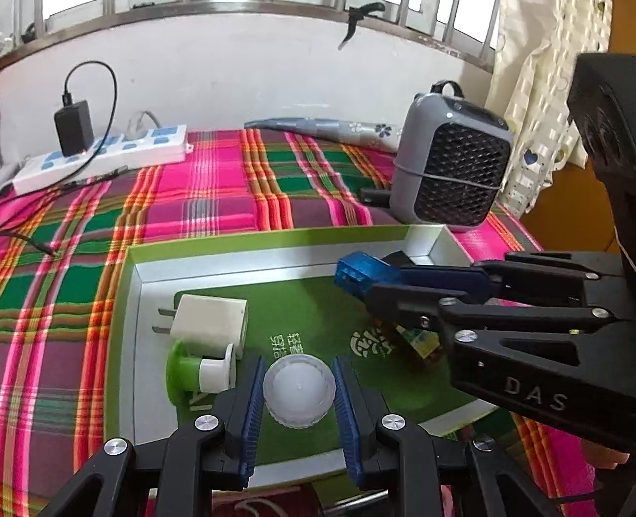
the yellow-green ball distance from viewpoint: no yellow-green ball in view
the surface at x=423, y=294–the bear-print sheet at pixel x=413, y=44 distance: not in frame
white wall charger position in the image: x=210, y=323
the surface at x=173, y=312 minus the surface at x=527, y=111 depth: -30.3 cm
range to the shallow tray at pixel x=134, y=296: 16.5 cm
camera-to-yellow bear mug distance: yellow bear mug not visible
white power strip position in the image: x=104, y=158
